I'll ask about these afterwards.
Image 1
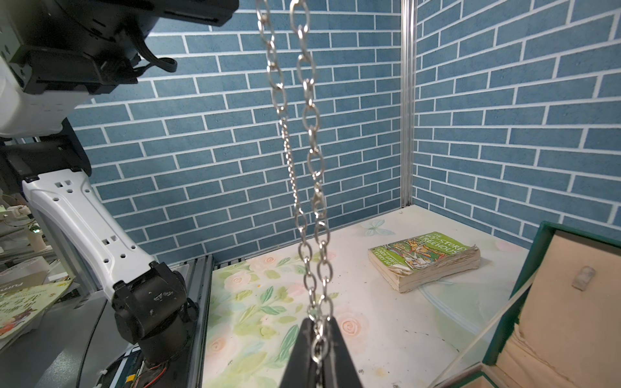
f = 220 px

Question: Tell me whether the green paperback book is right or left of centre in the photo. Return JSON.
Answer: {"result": "right"}

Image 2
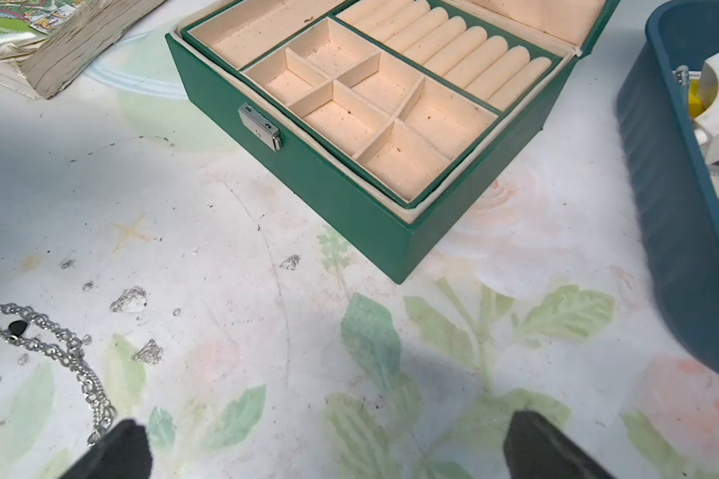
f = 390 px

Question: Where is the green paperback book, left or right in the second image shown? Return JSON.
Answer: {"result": "left"}

